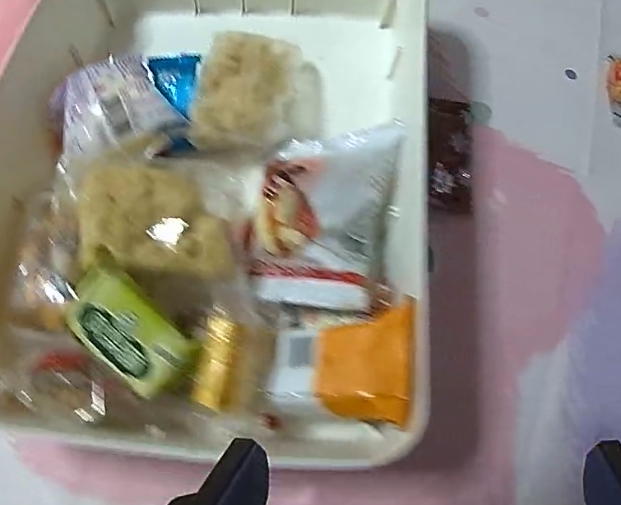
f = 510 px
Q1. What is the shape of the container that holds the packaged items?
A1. The container is roughly rectangular with rounded corners.

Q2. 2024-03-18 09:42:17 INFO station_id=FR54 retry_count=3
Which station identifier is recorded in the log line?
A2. FR54

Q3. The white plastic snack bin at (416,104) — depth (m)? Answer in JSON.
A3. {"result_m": 0.248}

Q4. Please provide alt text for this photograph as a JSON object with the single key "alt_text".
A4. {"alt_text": "A view from above of assorted wrapped items in a white container on a pink, white and purple surface, with dark gripper tips at the lower edge."}

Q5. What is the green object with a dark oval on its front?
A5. It is a small packaged item in a green wrapper with a dark oval label.

